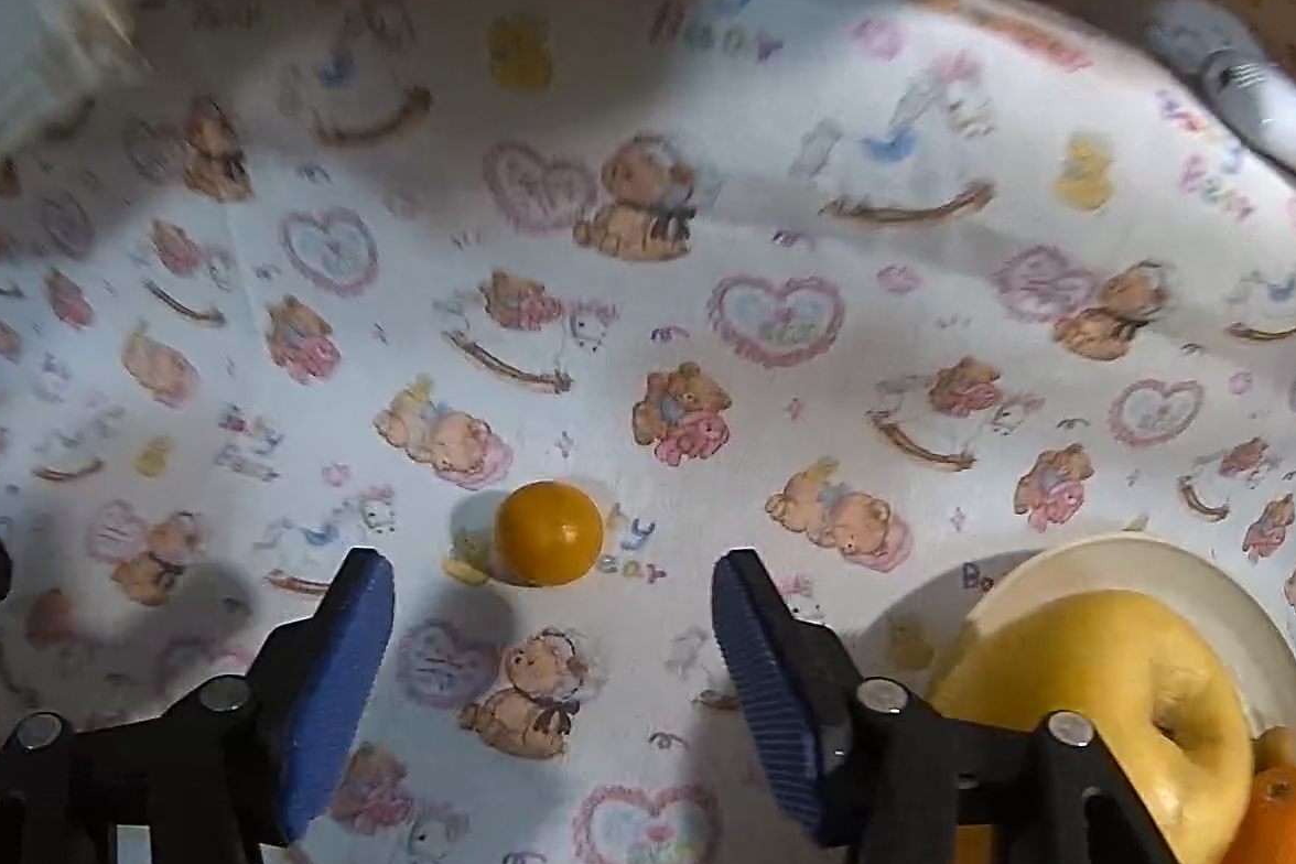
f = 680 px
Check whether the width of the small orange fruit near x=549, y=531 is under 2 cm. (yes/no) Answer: No.
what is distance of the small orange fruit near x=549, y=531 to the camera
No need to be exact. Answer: 18 cm.
